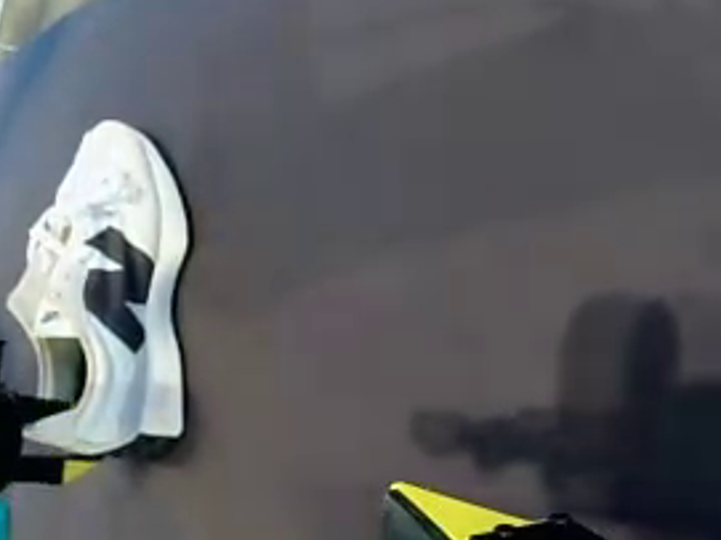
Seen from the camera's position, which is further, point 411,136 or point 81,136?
point 81,136

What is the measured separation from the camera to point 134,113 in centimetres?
51.0

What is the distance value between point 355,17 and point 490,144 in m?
0.151

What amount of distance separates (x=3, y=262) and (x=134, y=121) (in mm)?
285

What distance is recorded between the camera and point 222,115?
0.450m

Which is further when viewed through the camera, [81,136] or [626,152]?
[81,136]

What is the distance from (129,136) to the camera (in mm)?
435

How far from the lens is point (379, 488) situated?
1.119 ft

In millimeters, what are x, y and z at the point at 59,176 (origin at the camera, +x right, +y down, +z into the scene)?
(-333, -109, 562)

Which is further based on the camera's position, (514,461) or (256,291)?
(256,291)

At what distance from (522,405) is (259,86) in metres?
0.310

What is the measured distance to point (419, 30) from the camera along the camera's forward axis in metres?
0.373

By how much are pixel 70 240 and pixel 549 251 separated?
339 millimetres

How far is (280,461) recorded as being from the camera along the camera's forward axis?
1.242 feet

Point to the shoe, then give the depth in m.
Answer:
(105,283), 0.389 m

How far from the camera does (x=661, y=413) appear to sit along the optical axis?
27.2 cm

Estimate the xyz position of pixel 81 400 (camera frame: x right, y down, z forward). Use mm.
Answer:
(-201, 98, 368)

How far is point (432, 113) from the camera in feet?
1.189
